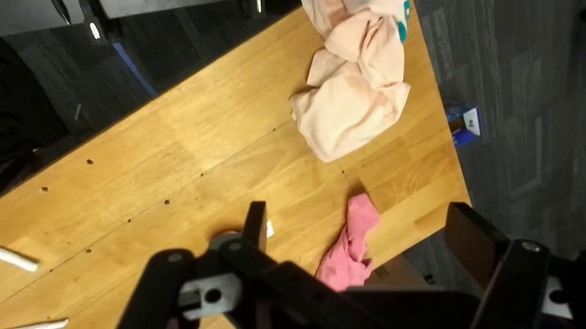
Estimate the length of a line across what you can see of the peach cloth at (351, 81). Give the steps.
True size ≈ 14.7 cm
Edge pixels: (307, 81), (402, 81)
Apparent size = 402 - 307 = 95 px
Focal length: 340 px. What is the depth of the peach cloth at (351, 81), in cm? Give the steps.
Distance from the camera = focal length × true size / apparent size = 340 × 14.7 / 95 = 52.6 cm
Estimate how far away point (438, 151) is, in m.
0.69
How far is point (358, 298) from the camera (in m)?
0.09
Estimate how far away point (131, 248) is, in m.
0.60
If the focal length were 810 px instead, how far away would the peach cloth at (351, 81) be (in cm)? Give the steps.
Distance from the camera = focal length × true size / apparent size = 810 × 14.7 / 95 = 125.3 cm
